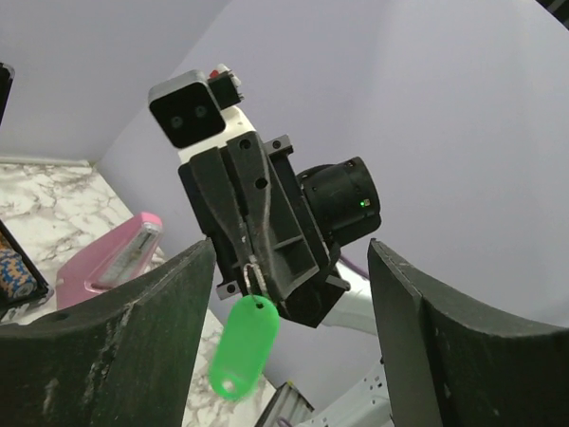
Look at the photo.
hand lateral shift for the green tag near (249, 334): left 0.016 metres
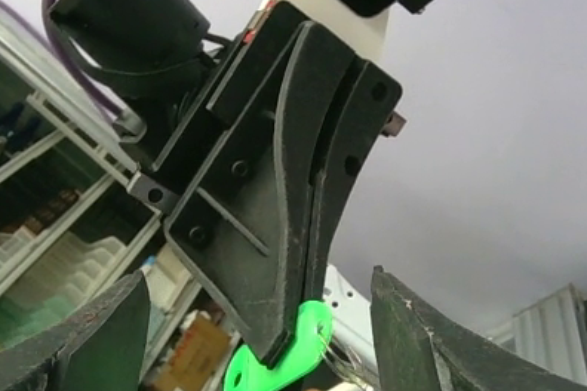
hand lateral shift for the green tag near (251, 382): left 0.003 metres
